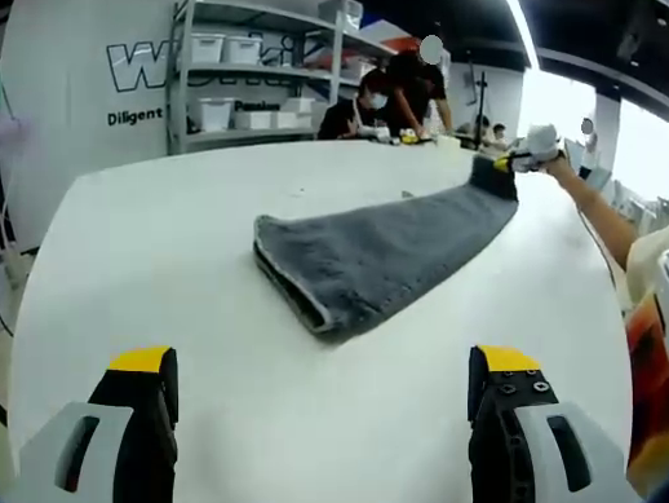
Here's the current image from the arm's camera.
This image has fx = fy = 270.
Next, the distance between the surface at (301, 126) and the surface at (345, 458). around 261.9 cm
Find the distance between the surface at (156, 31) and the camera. around 141.9 cm
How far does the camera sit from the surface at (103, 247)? around 26.0 cm
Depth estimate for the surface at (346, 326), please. around 19.2 cm
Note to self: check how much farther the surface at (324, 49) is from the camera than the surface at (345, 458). around 259.3 cm
